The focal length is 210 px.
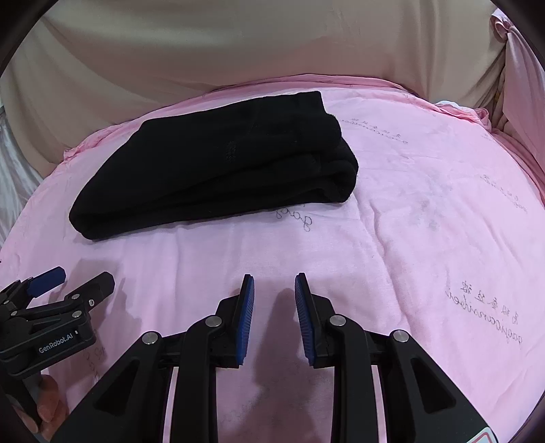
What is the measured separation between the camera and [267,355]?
113 mm

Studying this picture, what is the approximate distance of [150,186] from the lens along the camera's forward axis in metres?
0.165

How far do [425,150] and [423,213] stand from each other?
0.139 m

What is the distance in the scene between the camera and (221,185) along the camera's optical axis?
0.156 meters

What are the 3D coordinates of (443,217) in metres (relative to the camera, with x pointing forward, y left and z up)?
(0.152, -0.159, 0.013)

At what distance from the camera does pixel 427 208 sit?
16.2cm

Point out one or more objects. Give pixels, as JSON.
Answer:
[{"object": "pink curtain", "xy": [518, 68]}]

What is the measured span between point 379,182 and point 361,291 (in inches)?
4.65

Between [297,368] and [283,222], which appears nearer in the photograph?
[297,368]

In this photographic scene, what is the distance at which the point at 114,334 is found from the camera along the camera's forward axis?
12.8 centimetres

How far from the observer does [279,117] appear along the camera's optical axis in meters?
0.193

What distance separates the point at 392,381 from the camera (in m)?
0.053

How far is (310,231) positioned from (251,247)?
47 millimetres

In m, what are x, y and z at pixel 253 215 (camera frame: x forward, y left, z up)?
(0.183, 0.018, 0.013)

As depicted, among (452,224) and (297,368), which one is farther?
(452,224)

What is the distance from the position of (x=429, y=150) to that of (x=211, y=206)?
11.54 inches

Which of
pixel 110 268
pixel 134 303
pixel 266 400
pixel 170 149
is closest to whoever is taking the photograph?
pixel 266 400

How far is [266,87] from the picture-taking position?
15.41 inches
